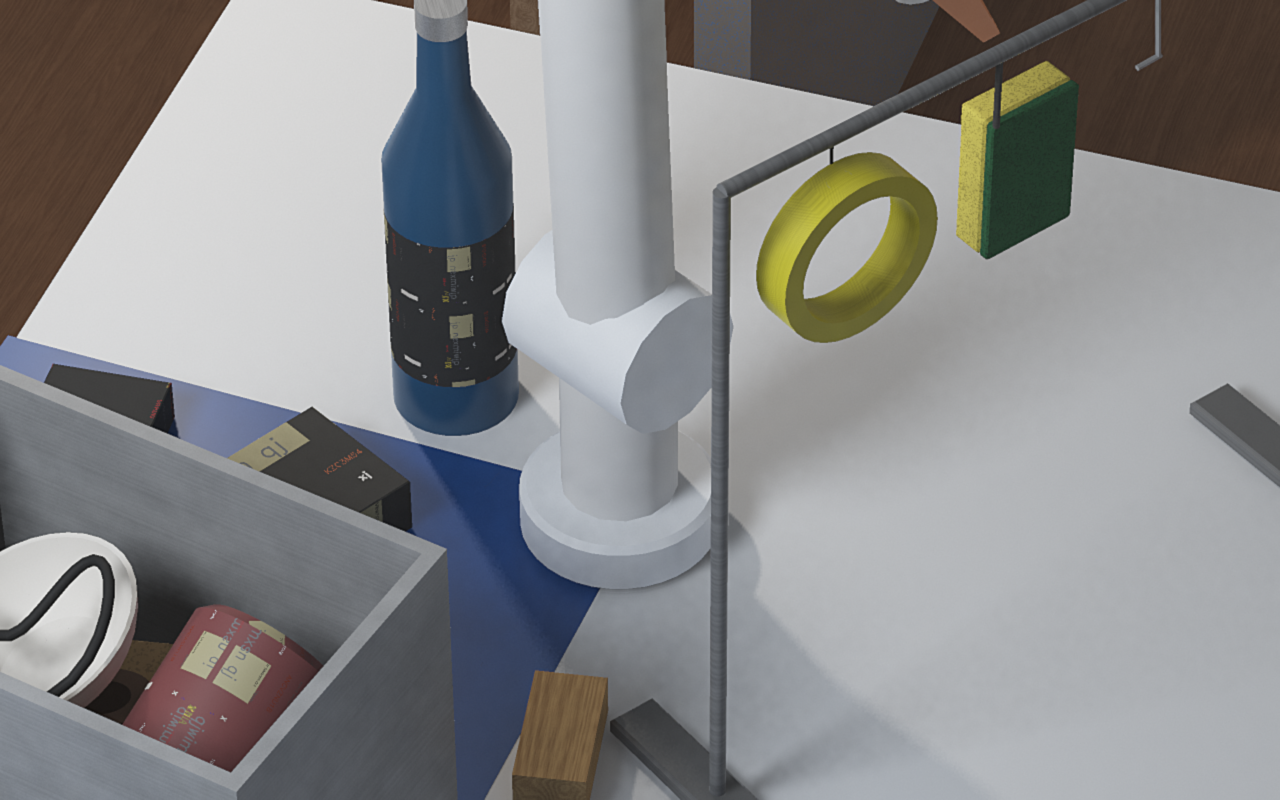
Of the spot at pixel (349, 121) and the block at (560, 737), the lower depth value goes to the block at (560, 737).
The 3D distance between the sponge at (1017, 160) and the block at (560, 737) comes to 0.43 m.
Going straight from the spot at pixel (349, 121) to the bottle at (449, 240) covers 0.34 m.
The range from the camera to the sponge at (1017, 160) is 2.73 m.
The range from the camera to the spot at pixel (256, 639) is 2.73 m.
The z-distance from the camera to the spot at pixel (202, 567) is 2.84 m.
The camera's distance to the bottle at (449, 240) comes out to 3.01 m.
